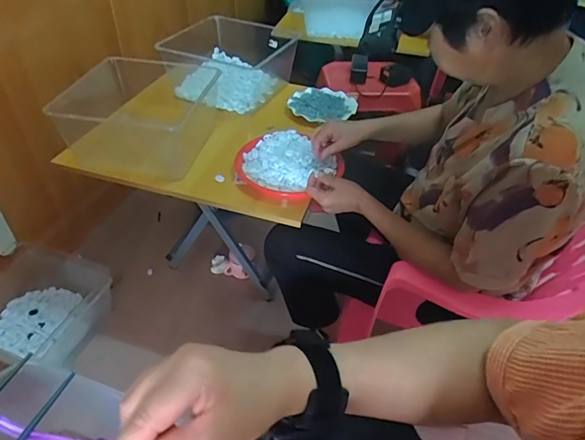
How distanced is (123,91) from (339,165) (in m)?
0.646

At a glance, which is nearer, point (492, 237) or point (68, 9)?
point (492, 237)

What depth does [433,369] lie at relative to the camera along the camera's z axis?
37.6 cm

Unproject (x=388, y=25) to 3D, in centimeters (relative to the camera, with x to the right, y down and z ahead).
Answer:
(14.6, -29.4, 65.5)

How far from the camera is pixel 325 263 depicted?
0.908 meters

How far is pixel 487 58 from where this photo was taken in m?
0.575

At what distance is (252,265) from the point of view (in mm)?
1289

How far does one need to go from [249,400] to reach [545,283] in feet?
2.716

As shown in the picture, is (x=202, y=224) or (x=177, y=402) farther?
(x=202, y=224)

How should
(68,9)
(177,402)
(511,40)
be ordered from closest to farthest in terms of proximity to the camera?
(177,402) → (511,40) → (68,9)

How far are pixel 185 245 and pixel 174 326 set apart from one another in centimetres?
29.6

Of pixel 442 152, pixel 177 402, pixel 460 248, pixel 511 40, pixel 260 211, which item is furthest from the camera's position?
pixel 260 211

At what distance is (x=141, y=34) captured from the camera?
1520mm

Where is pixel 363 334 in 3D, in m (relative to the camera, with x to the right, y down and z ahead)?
(0.157, 0.252, 0.955)

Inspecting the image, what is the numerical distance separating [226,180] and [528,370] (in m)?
0.754

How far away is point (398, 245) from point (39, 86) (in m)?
1.025

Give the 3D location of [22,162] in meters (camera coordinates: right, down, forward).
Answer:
(-0.746, -0.159, 1.195)

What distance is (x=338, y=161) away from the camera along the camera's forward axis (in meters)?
1.010

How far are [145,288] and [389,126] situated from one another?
0.954 metres

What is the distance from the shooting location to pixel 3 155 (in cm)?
116.4

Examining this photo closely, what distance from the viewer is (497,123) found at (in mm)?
633

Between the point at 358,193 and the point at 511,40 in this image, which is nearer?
the point at 511,40

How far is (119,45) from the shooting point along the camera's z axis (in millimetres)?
1503
